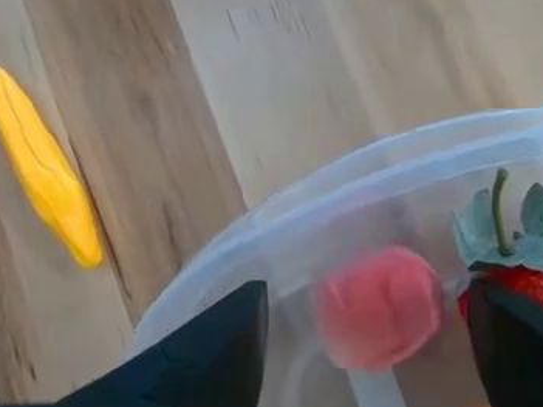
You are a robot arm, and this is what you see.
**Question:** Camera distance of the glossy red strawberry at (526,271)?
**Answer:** Approximately 10.7 centimeters.

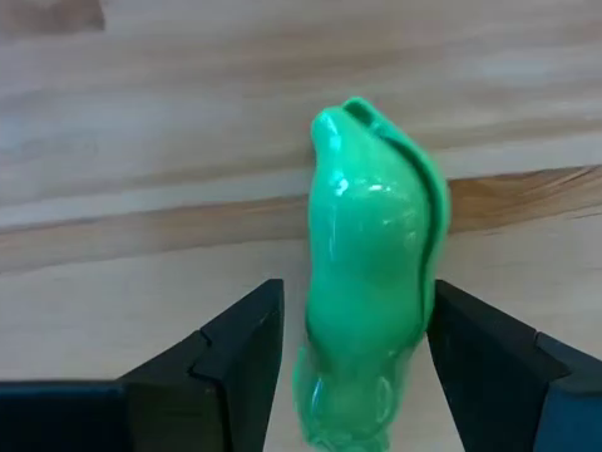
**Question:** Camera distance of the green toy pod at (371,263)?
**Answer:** Approximately 8.5 centimeters.

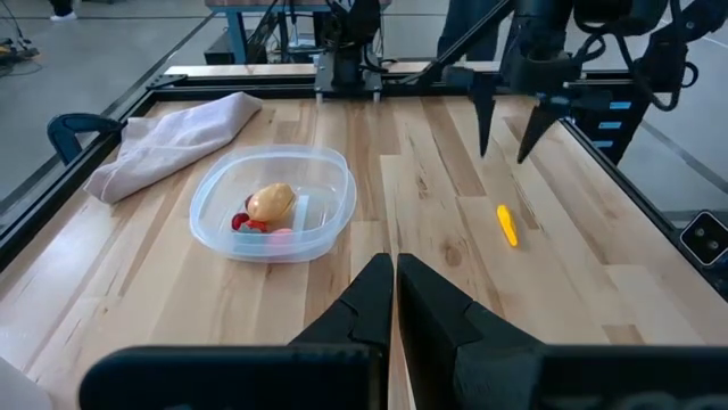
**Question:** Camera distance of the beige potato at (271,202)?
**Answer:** Approximately 40.6 centimeters.

